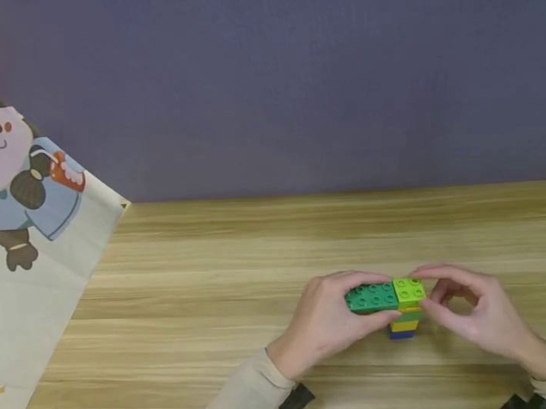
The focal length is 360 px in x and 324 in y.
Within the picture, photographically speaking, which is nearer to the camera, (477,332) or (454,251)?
(477,332)

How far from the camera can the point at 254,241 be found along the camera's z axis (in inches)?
26.24

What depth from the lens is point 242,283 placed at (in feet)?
2.010

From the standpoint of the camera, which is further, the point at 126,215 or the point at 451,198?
the point at 126,215

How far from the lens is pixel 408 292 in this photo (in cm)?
39.9

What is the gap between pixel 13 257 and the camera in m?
0.534

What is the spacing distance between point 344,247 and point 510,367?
0.302 metres

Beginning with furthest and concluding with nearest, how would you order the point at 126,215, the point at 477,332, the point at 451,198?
the point at 126,215 > the point at 451,198 > the point at 477,332

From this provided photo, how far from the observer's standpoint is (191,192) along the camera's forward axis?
769mm

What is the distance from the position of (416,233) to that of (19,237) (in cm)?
61.8

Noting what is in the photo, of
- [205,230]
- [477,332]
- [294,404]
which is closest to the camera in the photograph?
[477,332]

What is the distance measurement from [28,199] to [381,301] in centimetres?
53.4

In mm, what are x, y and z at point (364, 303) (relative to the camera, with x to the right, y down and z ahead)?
(105, 127, 404)

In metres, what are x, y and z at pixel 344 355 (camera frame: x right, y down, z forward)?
(0.104, 0.242, 0.507)

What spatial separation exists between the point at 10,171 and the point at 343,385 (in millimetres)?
577

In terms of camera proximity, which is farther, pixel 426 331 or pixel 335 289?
pixel 426 331

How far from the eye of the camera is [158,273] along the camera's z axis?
2.168 ft

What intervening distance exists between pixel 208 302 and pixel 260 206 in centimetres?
22.9

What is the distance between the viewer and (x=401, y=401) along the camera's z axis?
448 mm

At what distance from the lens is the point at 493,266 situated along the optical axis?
1.775ft

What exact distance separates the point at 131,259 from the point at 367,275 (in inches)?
18.41

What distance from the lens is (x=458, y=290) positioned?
42.8cm

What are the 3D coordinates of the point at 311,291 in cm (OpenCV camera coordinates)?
(4.4, 10.9, 39.8)
